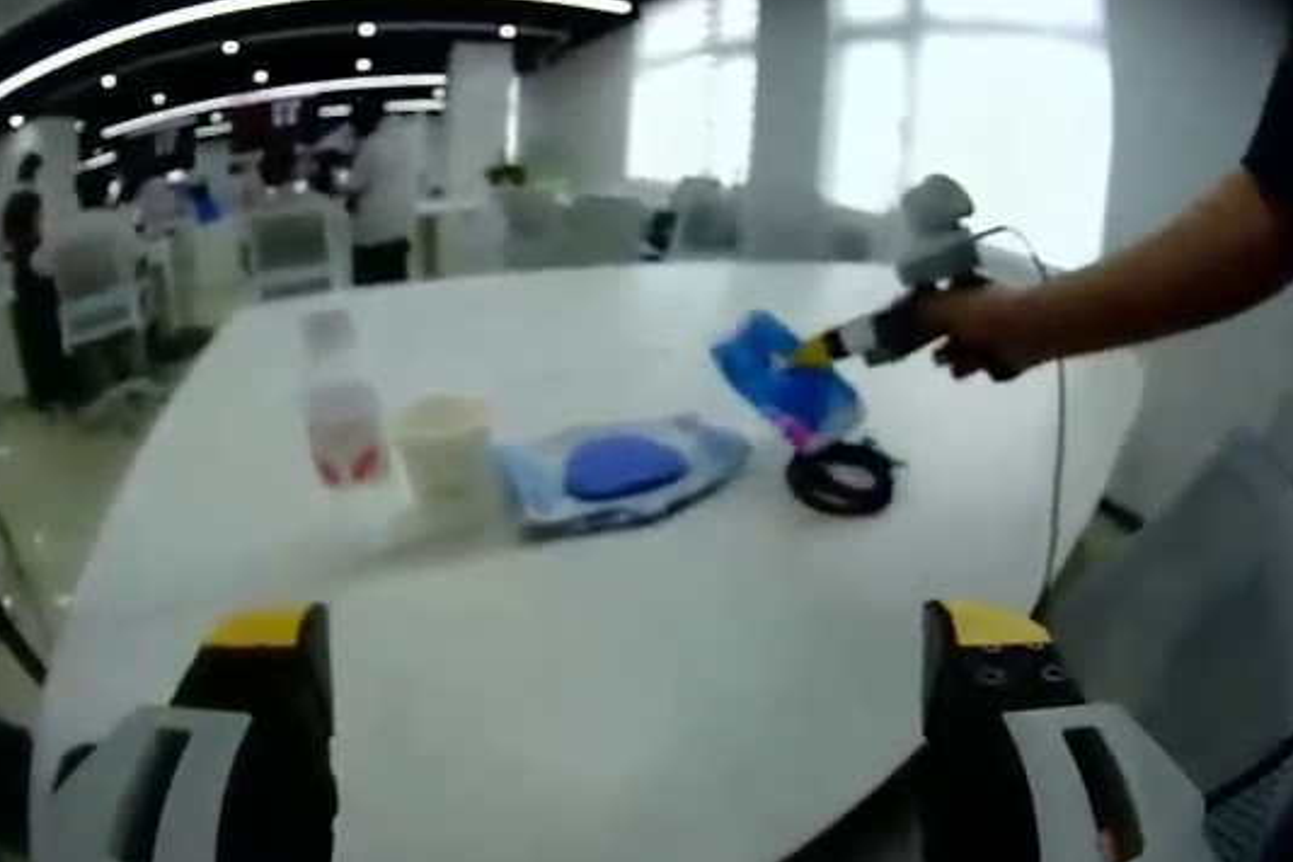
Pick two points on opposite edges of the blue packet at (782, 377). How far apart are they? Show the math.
Real span ~ 13.5 cm
Endpoints: (736, 330), (842, 437)
Span in pixels = sqrt((842 - 736)**2 + (437 - 330)**2) = 151 px
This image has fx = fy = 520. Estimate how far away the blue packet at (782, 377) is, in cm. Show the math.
Depth = focal length * real span / span in pixels = 520 * 13.5 / 151 = 46.5 cm
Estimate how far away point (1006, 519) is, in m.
0.387
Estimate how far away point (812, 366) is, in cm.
41.2
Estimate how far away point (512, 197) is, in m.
2.723
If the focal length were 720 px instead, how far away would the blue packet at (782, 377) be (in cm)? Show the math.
Depth = focal length * real span / span in pixels = 720 * 13.5 / 151 = 64.4 cm
